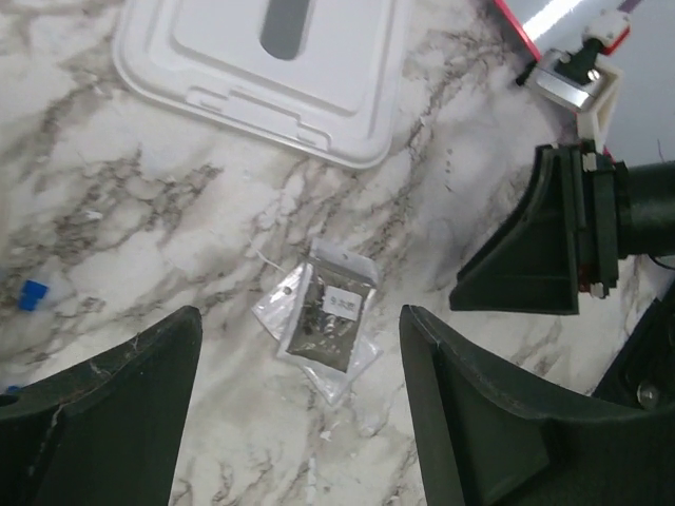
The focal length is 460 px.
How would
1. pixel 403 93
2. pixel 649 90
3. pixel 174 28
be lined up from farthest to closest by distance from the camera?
pixel 649 90 → pixel 403 93 → pixel 174 28

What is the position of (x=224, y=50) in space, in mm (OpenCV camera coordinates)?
(-83, -147, 330)

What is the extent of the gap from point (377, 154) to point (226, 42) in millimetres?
140

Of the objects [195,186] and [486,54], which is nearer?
[195,186]

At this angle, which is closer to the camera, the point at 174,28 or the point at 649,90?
the point at 174,28

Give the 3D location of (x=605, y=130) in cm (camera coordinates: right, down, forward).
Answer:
(16.1, -7.4, 27.7)

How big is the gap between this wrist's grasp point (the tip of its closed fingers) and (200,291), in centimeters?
18.5

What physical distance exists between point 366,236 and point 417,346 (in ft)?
0.821

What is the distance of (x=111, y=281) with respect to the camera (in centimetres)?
29.1

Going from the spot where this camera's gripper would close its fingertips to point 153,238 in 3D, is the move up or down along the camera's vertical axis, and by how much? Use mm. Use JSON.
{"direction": "up", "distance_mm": 30}

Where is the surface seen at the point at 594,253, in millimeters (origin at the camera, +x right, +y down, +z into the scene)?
(156, 0, 280)

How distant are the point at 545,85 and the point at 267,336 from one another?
0.246 m

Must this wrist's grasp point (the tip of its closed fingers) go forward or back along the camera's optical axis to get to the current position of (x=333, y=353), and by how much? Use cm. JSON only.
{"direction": "forward", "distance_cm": 18.6}

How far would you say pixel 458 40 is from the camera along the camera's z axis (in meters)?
0.442

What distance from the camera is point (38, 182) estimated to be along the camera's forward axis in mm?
282

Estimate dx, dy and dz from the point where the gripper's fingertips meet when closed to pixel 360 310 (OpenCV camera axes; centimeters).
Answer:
(2.9, 2.3, 20.1)

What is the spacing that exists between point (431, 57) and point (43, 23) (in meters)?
0.311

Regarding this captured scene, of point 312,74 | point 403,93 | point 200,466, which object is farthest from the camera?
point 403,93

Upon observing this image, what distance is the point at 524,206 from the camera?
1.110 feet

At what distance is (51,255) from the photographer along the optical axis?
0.280 meters

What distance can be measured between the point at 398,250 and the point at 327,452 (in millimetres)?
167

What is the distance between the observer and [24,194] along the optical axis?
278 mm

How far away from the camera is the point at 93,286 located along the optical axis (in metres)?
0.287

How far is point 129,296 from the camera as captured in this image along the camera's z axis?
0.294 meters

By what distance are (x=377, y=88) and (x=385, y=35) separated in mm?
50

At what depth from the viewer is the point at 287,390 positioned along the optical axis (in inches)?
12.93

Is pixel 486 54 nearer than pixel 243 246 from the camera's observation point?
No
